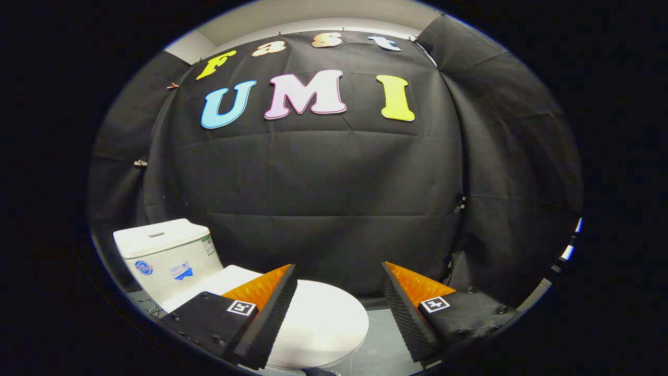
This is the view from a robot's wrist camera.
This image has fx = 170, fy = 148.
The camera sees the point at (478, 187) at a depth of 23.8 inches.
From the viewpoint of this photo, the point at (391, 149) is 26.0 inches away.
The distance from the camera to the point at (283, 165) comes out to 25.5 inches.
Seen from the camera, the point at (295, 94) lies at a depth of 24.3 inches.
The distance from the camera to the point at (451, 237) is 28.2 inches.
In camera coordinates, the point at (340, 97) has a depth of 24.5 inches.
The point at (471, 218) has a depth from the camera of 25.4 inches.
